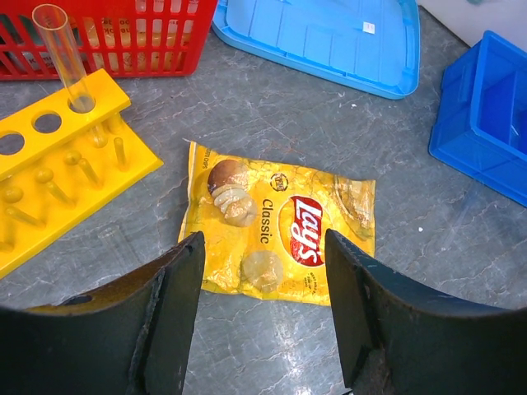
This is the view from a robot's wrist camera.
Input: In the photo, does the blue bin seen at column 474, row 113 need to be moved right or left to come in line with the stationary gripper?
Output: left
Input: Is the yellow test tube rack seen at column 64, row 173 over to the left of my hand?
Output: yes
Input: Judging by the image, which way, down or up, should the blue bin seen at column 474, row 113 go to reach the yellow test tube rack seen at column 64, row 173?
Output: down
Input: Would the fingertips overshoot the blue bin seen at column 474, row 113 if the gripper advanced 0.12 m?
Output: no
